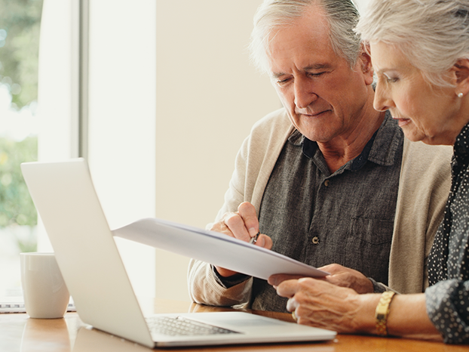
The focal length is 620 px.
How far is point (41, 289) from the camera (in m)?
1.267
